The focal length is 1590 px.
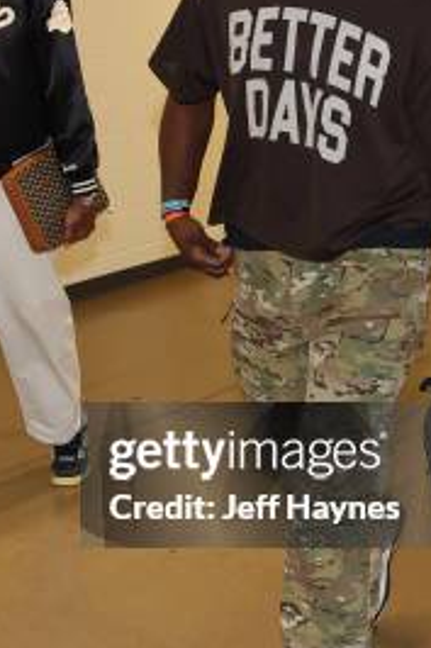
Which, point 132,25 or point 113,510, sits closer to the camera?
point 113,510

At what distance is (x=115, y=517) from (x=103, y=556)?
18 cm

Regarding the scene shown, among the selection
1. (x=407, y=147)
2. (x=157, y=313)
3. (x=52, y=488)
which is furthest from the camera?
(x=157, y=313)

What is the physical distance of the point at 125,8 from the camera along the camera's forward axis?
672 centimetres

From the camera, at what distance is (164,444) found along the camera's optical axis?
3718 mm

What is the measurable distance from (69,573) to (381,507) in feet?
3.77

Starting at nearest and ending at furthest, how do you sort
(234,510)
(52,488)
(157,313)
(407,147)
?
1. (407,147)
2. (234,510)
3. (52,488)
4. (157,313)

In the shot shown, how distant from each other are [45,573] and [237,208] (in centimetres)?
128

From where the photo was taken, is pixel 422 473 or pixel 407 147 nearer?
pixel 407 147

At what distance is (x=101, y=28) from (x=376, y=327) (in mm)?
4292

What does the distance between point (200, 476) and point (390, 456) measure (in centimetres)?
90

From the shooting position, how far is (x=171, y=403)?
4.90m

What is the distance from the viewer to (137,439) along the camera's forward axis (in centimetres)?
420

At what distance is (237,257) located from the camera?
267 cm

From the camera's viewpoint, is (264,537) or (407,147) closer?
(407,147)

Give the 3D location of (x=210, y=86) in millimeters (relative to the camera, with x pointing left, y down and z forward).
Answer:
(8, -416, 2769)

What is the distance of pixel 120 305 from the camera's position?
643 cm

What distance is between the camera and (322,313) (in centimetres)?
256

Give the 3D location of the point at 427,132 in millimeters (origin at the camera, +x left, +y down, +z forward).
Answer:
(-331, -299, 2477)

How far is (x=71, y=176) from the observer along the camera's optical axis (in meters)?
3.71

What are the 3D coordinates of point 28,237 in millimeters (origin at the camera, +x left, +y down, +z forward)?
(432, -199, 3650)

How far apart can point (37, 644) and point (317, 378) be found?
39.0 inches

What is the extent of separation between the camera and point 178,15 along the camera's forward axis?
8.92 ft
